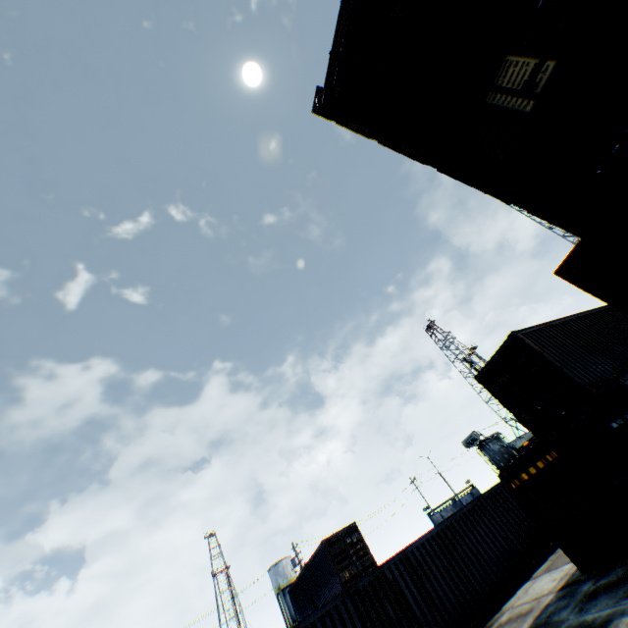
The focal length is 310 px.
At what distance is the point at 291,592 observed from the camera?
25906mm

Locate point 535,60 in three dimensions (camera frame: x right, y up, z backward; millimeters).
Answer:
(1190, 1364, -1688)

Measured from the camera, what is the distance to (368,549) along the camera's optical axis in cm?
1978

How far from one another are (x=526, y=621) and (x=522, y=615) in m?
0.74

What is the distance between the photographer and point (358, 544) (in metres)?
19.9

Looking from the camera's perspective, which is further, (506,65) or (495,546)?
(495,546)

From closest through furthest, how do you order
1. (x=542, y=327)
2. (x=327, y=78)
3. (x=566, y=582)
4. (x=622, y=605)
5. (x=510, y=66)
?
(x=510, y=66)
(x=327, y=78)
(x=622, y=605)
(x=566, y=582)
(x=542, y=327)

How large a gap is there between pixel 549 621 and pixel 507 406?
5.99 meters

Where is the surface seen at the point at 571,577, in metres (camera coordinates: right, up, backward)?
(7.73, -7.91, -9.42)

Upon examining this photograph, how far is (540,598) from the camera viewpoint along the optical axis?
9625 mm

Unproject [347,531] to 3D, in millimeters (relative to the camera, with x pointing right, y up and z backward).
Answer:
(2188, -14049, -20297)

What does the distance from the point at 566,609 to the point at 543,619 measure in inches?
31.1

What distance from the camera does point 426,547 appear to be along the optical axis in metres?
12.4

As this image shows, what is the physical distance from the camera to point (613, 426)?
8.00m

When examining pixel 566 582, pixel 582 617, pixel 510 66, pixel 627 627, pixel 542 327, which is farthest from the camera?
pixel 542 327

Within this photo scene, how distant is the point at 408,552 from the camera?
12.1m

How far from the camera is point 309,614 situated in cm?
1002

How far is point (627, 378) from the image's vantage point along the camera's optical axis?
8008 millimetres

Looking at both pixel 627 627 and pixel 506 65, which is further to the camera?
pixel 627 627

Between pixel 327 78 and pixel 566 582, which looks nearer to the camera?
pixel 327 78

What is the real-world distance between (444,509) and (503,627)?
45.5 meters

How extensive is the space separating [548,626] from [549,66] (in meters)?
11.6

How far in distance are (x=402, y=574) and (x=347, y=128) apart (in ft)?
47.3
